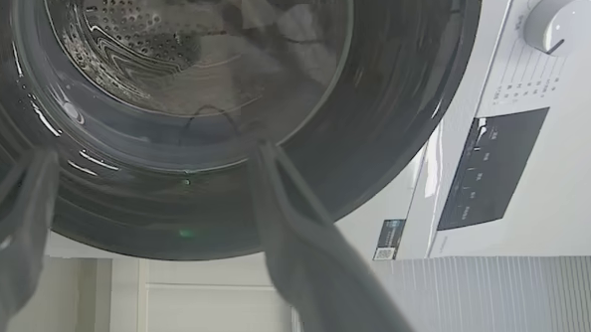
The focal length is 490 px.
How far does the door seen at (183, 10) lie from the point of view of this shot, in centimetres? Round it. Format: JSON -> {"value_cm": 47}
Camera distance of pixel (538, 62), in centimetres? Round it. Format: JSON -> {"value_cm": 54}
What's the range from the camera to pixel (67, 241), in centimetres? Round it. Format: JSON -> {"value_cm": 57}
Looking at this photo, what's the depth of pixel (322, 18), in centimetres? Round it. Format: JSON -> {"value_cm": 46}
